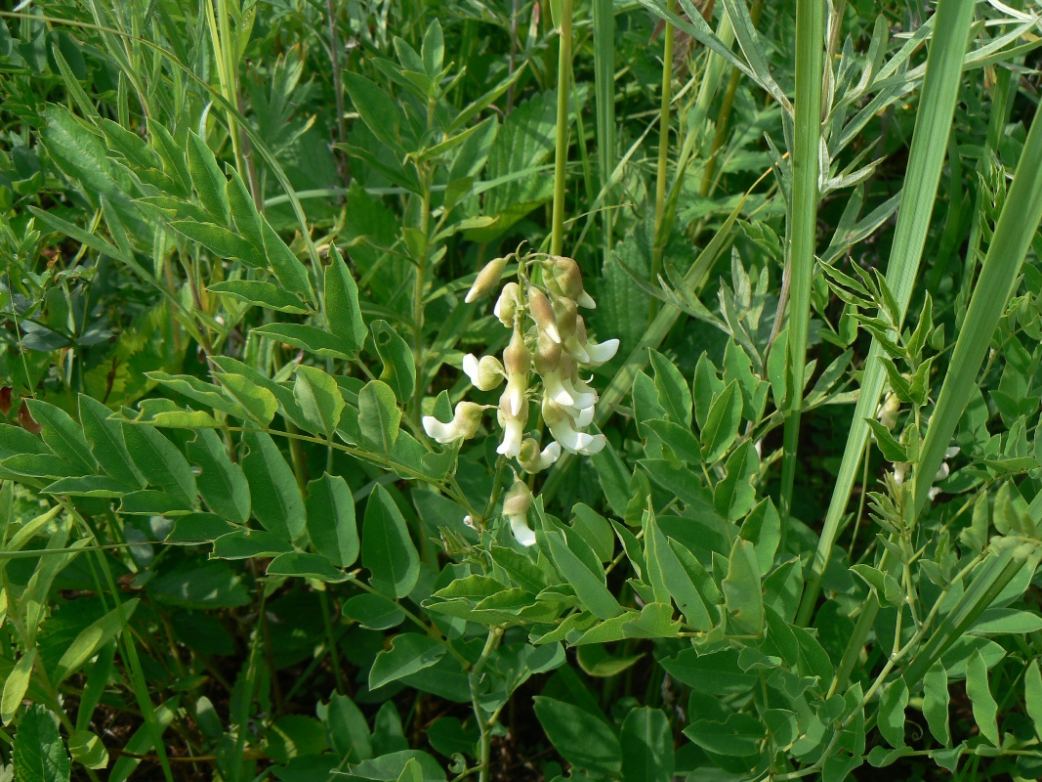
(1) Check the length of the green leaflet @ (388, 546). Give it in meters. Round it.
Solution: 0.03 m
(2) Check the length of the white flower @ (569, 431).
[A] 0.03 m
[B] 0.07 m
[C] 0.02 m
Solution: [C] 0.02 m
(3) the depth at the green leaflet @ (388, 546)?
[A] 0.77 m
[B] 0.23 m
[C] 0.42 m
Solution: [C] 0.42 m
